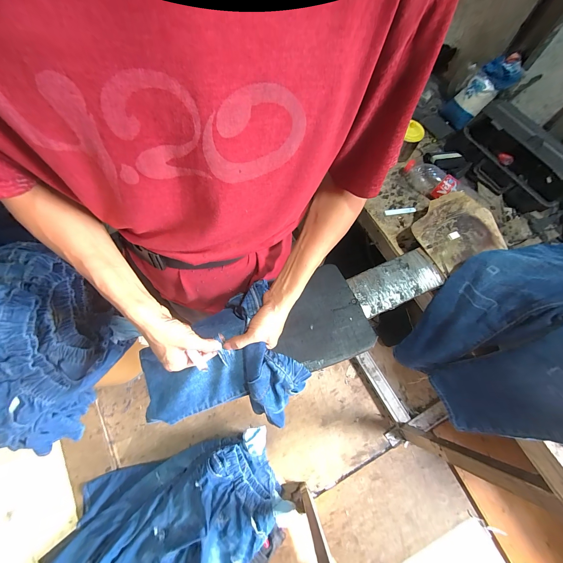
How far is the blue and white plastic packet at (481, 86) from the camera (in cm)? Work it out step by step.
Edges: (444, 120), (521, 56)
Actual size ≈ 28.3 cm
Size in pixels = sqrt((521 - 444)^2 + (120 - 56)^2) = 100 px
Focal length ≈ 260 px
Distance = focal length * actual size / size in pixels = 260 * 28.3 / 100 = 73.6 cm
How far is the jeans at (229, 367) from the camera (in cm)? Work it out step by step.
Edges: (143, 372), (310, 372)
Actual size ≈ 29.9 cm
Size in pixels = 310 - 143 = 167 px
Distance = focal length * actual size / size in pixels = 260 * 29.9 / 167 = 46.6 cm
